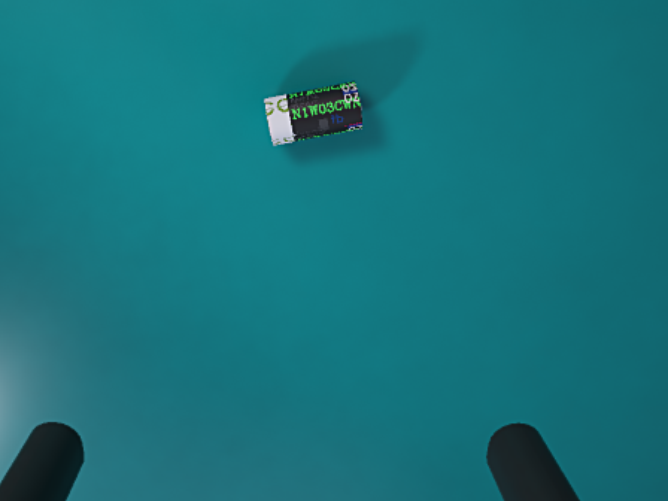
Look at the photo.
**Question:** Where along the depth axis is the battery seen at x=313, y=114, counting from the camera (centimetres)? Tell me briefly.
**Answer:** The camera is 28.7 cm from the battery seen at x=313, y=114.

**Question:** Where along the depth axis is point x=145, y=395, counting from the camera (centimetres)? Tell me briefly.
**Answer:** The camera is 37.8 cm from point x=145, y=395.

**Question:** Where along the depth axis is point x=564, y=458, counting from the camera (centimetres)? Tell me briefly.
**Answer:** The camera is 42.5 cm from point x=564, y=458.

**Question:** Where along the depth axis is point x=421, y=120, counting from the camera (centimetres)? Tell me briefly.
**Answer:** The camera is 31.9 cm from point x=421, y=120.

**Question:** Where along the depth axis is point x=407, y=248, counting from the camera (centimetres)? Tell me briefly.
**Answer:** The camera is 35.0 cm from point x=407, y=248.

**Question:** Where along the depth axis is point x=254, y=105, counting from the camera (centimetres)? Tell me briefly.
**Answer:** The camera is 30.8 cm from point x=254, y=105.

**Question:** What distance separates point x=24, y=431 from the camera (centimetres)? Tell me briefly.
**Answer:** The depth is 38.2 cm.

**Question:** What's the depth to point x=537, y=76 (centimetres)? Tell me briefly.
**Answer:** The camera is 31.5 cm from point x=537, y=76.

